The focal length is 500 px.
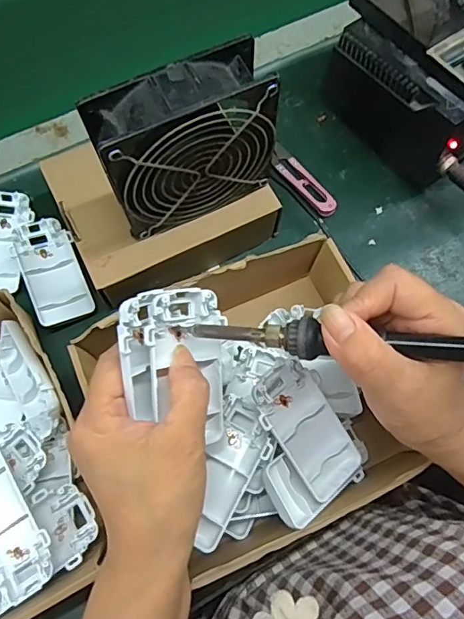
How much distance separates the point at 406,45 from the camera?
0.414 meters

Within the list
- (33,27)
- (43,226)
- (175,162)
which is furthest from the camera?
(33,27)

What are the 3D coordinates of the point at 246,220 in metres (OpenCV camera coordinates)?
(0.012, -0.073, 0.404)

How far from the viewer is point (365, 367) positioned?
0.242 m

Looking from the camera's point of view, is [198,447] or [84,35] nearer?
[198,447]

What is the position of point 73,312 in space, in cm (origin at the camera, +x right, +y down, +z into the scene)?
(-13.2, 0.2, 41.6)

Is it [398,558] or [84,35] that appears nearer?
[398,558]

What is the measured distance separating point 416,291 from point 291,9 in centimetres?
70.5

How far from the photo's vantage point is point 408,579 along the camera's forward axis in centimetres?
27.7

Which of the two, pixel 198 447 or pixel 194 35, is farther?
pixel 194 35

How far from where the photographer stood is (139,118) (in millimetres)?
297

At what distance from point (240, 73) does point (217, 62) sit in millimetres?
16

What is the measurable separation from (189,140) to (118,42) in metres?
0.604

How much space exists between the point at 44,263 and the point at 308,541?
1.032 ft

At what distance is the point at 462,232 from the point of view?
0.462 m

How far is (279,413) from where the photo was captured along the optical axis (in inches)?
13.32

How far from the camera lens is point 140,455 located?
25.7 cm

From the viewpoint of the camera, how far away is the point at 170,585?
267mm

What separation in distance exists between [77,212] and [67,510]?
0.725 ft

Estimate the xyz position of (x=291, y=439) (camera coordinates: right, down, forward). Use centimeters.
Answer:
(4.1, 8.9, 34.0)

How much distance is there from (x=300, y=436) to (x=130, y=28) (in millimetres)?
731

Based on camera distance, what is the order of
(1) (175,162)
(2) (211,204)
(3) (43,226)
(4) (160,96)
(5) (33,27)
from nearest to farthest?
(4) (160,96) < (1) (175,162) < (2) (211,204) < (3) (43,226) < (5) (33,27)

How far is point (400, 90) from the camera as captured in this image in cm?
41.2
